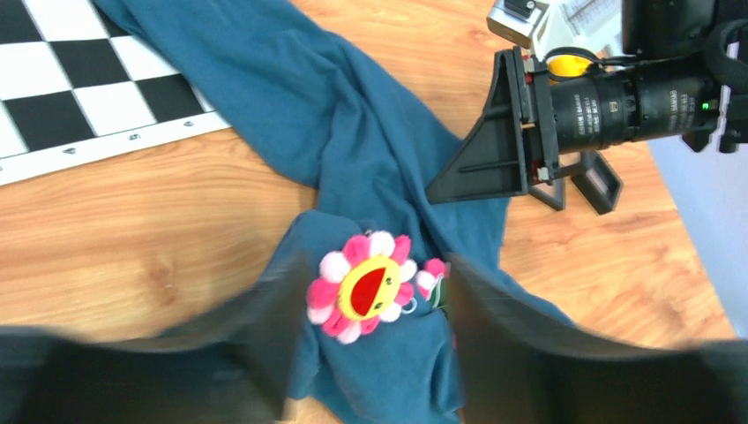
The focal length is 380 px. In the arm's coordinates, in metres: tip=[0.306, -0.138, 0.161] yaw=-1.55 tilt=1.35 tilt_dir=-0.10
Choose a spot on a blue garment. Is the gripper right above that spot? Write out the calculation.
Blue garment: at (344, 132)
Where the gripper would land: (327, 289)
Error right in the picture ≈ 0.025 m
Error up in the picture ≈ 0.143 m
Picture right, in the arm's axes = (cos(yaw), sin(yaw)) = (cos(-1.55), sin(-1.55)) = (0.021, -1.000)
Picture up, in the arm's axes = (-sin(yaw), cos(yaw)) = (1.000, 0.021)
Move = error right × picture right + error up × picture up = 0.025 × (0.021, -1.000) + 0.143 × (1.000, 0.021) = (0.144, -0.022) m
New position = tip + move = (0.306, -0.138) + (0.144, -0.022) = (0.450, -0.160) m
Distance to move = √(0.144² + (-0.022)²) = 0.146 m
Lined up (within 0.02 m)? 0.146 ≥ 0.02, so no
